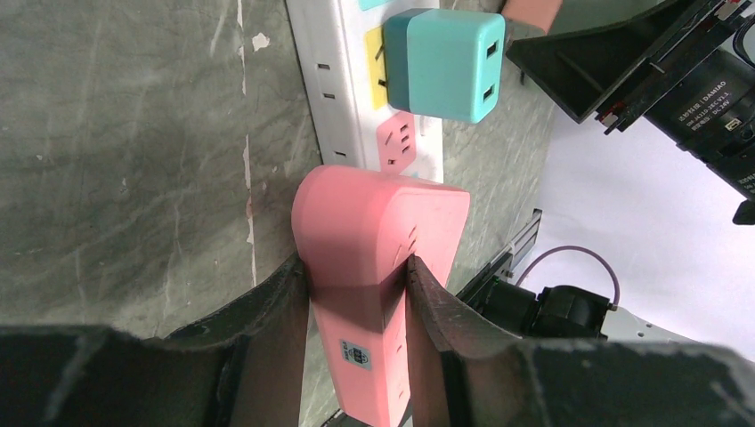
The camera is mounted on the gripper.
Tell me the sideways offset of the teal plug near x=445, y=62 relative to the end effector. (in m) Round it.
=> Around 0.03 m to the right.
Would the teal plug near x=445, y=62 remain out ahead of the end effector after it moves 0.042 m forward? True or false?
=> True.
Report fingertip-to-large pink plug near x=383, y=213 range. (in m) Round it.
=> Approximately 0.04 m.
